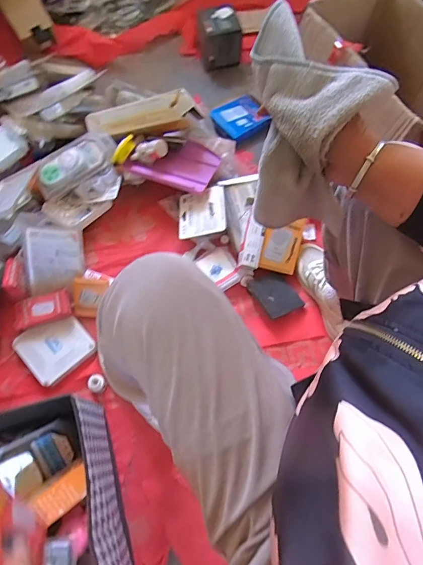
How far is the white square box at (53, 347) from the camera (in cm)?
78.6
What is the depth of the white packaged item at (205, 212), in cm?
86.9
